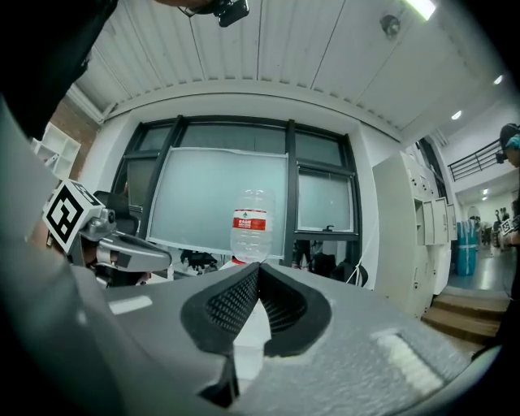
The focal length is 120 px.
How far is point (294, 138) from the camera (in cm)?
140.6
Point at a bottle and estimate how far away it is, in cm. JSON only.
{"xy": [253, 215], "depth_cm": 60.1}
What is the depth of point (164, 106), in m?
1.245
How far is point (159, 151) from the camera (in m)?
1.296
